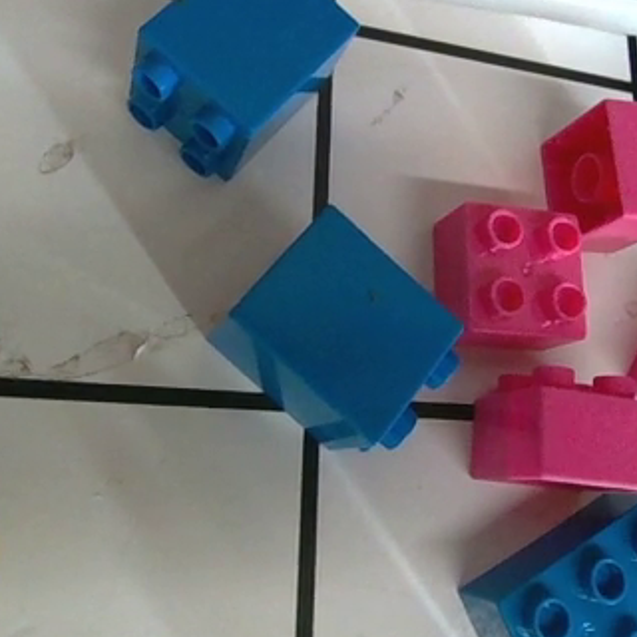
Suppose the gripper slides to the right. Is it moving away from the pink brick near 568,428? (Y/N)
N

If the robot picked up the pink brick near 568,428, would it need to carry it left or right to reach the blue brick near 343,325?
left

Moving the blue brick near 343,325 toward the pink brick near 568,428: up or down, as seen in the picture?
down

